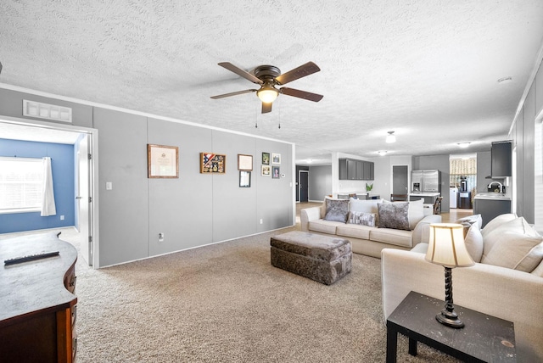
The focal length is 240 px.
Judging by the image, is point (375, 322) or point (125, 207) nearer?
point (375, 322)

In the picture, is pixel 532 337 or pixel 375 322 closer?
pixel 532 337

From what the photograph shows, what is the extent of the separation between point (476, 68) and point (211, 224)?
445cm

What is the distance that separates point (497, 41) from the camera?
1880 mm

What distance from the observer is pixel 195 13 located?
1.59 meters

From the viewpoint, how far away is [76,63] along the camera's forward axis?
7.32 feet

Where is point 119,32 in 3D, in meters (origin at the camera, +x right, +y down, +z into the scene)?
(-1.14, -1.12, 1.78)

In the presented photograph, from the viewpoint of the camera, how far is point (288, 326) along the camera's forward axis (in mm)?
2023

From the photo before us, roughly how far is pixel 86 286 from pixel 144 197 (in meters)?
1.44

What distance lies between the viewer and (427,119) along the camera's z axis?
4.18 m

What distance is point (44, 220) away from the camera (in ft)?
19.6

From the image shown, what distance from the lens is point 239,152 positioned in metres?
5.24

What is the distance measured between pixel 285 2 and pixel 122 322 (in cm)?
284

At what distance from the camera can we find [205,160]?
4.61 meters

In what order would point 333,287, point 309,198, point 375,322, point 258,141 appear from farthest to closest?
point 309,198 → point 258,141 → point 333,287 → point 375,322

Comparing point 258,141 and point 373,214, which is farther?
point 258,141

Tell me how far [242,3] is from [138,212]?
11.2ft

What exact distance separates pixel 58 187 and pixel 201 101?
216 inches

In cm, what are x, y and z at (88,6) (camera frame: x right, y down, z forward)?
(-118, -113, 153)

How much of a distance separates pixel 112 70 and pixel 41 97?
137 centimetres

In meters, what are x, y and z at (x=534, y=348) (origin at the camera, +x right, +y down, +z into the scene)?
(1.49, 0.94, 1.34)

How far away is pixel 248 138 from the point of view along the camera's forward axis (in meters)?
5.40

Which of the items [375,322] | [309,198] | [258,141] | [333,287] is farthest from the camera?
[309,198]
